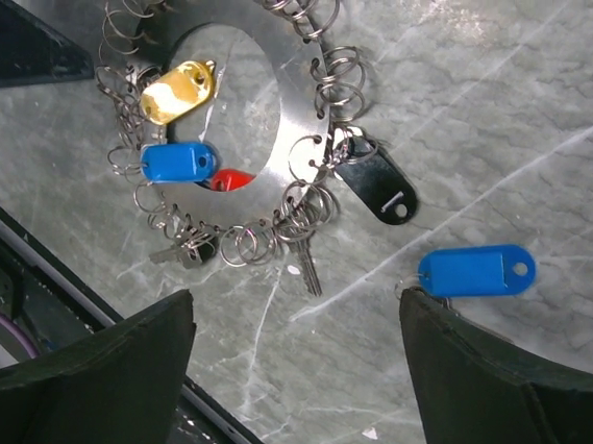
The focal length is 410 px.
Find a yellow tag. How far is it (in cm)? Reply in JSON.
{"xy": [184, 88], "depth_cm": 22.2}
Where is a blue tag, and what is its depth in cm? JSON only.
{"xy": [500, 270], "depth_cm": 17.5}
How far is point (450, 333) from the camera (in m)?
0.100
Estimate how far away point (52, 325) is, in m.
0.378
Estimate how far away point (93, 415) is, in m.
0.080
